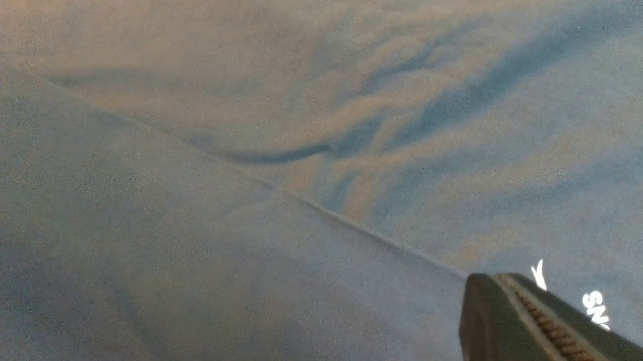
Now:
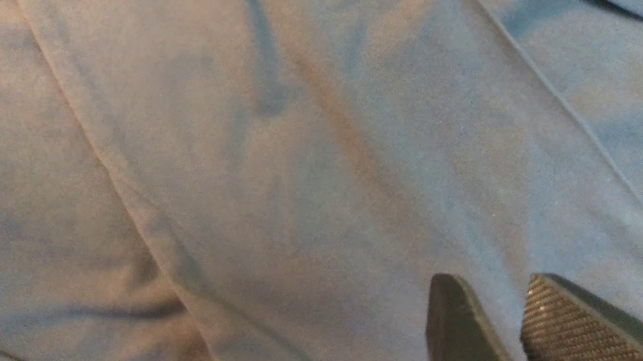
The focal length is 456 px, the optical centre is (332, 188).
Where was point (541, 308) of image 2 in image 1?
on the gripper
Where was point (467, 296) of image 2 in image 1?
on the gripper
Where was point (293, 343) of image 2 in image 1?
out of view
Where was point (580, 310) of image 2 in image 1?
on the gripper
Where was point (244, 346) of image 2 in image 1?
out of view
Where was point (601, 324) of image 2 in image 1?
on the gripper
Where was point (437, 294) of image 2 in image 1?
on the gripper
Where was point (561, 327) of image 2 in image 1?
on the gripper
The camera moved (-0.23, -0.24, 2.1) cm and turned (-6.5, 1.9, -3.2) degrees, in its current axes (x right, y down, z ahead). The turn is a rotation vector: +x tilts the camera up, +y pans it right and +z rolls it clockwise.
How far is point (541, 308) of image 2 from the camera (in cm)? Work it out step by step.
Match in image 1: it moves with the camera, so can't triangulate
Estimated depth ≈ 10.4 cm
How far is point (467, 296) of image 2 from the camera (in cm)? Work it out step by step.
Match in image 1: it moves with the camera, so can't triangulate
Estimated depth ≈ 9.8 cm
